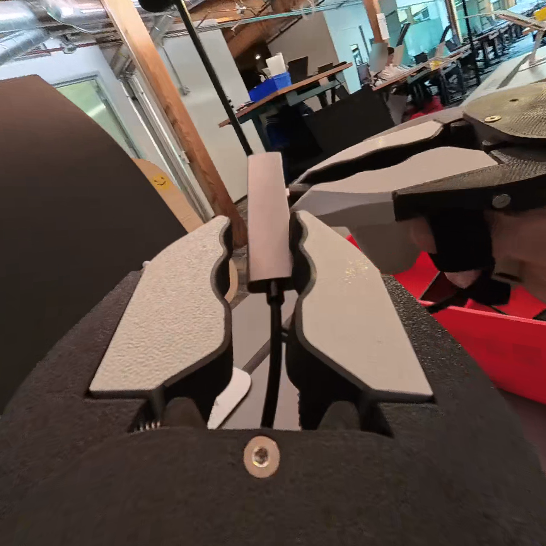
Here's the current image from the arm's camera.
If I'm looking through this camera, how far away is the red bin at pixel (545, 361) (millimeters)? The red bin at pixel (545, 361) lies at roughly 248 millimeters from the camera.
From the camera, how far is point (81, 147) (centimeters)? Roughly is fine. The range from the camera to point (81, 147) is 38 centimeters.
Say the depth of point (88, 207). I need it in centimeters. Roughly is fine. Point (88, 207) sits 36 centimeters from the camera.
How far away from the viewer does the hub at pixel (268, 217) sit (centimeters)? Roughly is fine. Looking through the camera, the hub at pixel (268, 217) is about 14 centimeters away.
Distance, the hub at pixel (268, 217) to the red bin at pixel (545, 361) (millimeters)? In the real scene, the hub at pixel (268, 217) and the red bin at pixel (545, 361) are separated by 249 millimeters, point to point.
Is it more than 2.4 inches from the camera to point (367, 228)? Yes.
